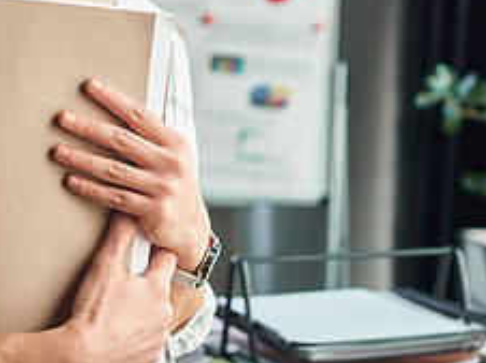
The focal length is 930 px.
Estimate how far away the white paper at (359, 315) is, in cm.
114.5
